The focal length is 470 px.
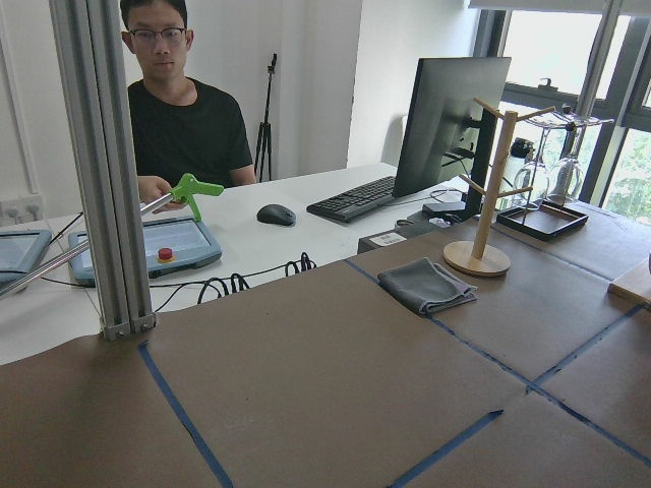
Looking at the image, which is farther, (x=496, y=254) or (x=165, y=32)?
(x=165, y=32)

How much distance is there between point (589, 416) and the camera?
1.904ft

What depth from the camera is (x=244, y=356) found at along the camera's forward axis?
2.085ft

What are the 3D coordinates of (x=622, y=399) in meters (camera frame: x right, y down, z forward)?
(0.383, 0.197, 0.610)

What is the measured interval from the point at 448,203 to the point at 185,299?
841 mm

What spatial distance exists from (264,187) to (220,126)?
256 mm

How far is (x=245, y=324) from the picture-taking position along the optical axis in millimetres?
698

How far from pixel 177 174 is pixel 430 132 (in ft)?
2.74

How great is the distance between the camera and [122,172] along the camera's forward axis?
0.56 meters

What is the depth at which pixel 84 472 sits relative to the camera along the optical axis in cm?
46.5

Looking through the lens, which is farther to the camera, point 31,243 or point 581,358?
point 31,243

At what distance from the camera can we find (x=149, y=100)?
1444 millimetres

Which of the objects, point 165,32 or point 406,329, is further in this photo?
point 165,32

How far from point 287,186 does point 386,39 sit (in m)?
1.23

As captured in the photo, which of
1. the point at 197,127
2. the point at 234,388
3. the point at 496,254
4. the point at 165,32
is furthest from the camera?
the point at 197,127

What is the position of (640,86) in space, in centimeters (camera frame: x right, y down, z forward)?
(154.5, -78.7, 231.3)

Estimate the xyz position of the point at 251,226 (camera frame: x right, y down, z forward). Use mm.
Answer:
(-196, -54, 1246)

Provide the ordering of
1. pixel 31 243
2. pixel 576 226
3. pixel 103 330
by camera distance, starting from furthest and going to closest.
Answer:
1. pixel 576 226
2. pixel 31 243
3. pixel 103 330

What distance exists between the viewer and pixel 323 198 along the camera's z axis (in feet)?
4.80

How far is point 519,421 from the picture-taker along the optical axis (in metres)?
0.56

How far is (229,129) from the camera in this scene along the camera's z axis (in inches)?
61.72

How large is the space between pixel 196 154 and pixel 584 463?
4.410 ft

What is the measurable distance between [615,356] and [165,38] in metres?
1.31
